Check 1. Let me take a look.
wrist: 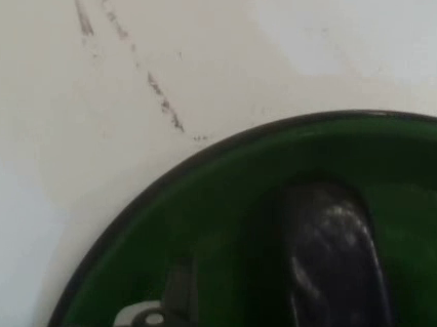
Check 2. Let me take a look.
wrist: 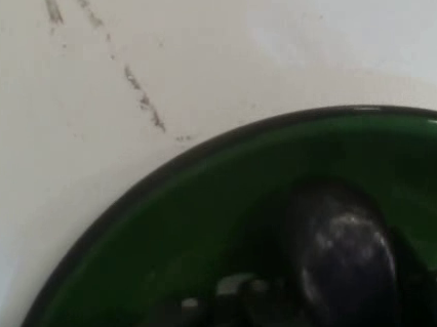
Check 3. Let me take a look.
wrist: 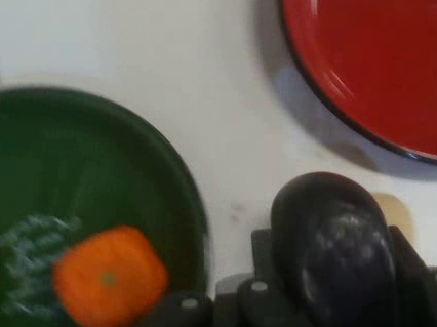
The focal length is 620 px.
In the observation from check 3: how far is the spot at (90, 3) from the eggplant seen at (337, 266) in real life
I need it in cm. 33.6cm
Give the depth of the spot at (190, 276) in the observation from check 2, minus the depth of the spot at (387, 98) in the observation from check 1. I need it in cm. -3.7cm
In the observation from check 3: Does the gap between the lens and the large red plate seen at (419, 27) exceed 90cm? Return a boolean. false
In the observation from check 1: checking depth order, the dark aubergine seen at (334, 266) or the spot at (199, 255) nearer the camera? the dark aubergine seen at (334, 266)
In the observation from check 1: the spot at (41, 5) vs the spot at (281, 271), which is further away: the spot at (41, 5)
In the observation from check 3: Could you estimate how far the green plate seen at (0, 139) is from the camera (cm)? 40.0cm
